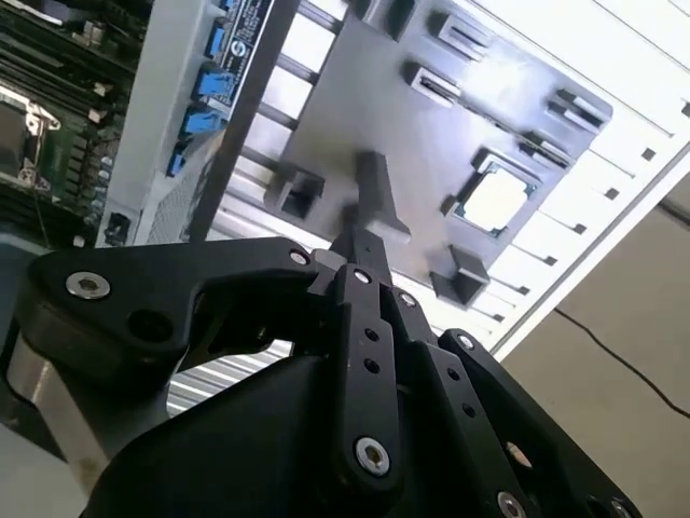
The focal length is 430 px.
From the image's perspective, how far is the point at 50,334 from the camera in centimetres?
6.4

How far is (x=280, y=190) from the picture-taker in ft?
1.104

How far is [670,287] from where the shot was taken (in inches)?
54.16

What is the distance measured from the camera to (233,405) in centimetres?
6.8

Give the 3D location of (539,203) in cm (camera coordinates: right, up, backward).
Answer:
(17.1, 4.8, -37.1)

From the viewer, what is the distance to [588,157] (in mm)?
358

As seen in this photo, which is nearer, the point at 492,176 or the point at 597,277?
the point at 492,176

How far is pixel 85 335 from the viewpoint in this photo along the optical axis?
6.3 centimetres

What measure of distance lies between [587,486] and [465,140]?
30.3cm

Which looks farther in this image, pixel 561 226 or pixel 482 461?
pixel 561 226

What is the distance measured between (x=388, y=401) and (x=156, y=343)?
4.0 centimetres

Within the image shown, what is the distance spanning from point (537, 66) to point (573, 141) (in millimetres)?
70

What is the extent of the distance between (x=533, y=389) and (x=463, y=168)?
158.4cm

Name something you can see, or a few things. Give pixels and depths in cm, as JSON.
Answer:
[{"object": "cpu", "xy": [496, 199], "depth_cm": 35.6}]

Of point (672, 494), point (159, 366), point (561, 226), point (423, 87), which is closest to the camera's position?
point (159, 366)

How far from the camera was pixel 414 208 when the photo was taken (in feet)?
1.237

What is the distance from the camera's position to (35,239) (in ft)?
1.234

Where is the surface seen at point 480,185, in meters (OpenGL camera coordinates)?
(0.112, 0.060, -0.350)
